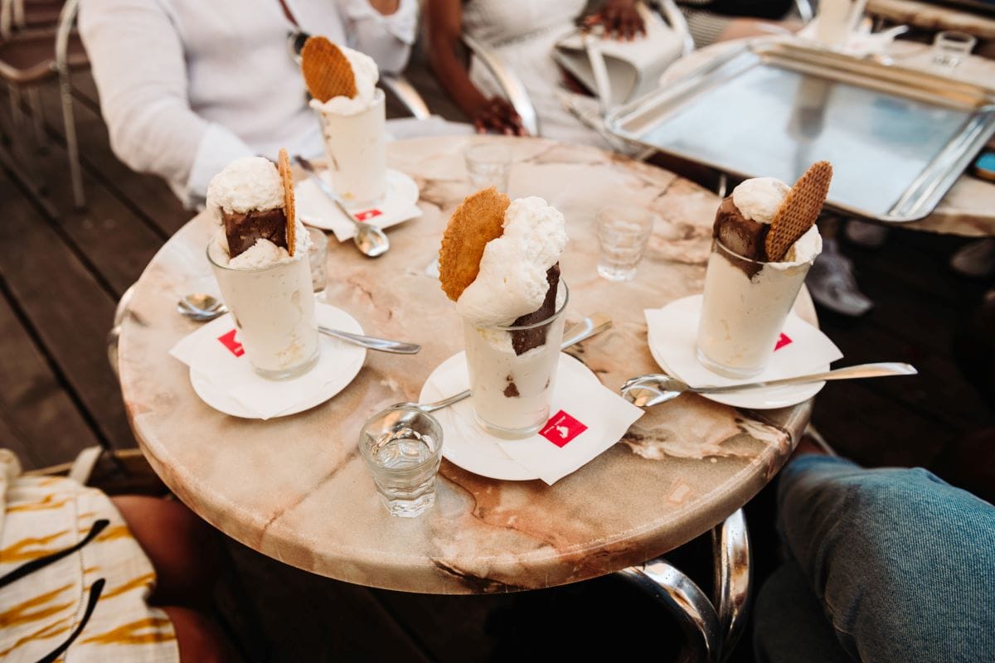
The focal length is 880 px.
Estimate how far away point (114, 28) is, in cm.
91.1
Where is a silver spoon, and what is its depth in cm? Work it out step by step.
Location: (676, 388)
Endpoints: (622, 394), (914, 368)
Apparent size = √((914 - 622)² + (394 - 368)²) = 293 px
Real size ≈ 19.5 cm
Distance = focal length · real size / apparent size = 880 · 19.5 / 293 = 58.6 cm
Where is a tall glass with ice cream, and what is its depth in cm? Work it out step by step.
Location: (507, 305)
Endpoints: (492, 188), (516, 437)
Apparent size = √((516 - 492)² + (437 - 188)²) = 250 px
Real size ≈ 14.1 cm
Distance = focal length · real size / apparent size = 880 · 14.1 / 250 = 49.6 cm
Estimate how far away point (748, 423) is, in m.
0.57
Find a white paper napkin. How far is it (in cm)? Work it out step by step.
Location: (566, 425)
Endpoints: (454, 412), (628, 428)
Apparent size = √((628 - 454)² + (428 - 412)²) = 175 px
Real size ≈ 10.9 cm
Distance = focal length · real size / apparent size = 880 · 10.9 / 175 = 54.8 cm
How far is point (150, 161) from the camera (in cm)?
92.1
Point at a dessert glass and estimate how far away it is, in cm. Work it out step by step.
Location: (512, 372)
Endpoints: (494, 433), (560, 280)
Apparent size = √((560 - 494)² + (433 - 280)²) = 167 px
Real size ≈ 10.0 cm
Distance = focal length · real size / apparent size = 880 · 10.0 / 167 = 52.7 cm
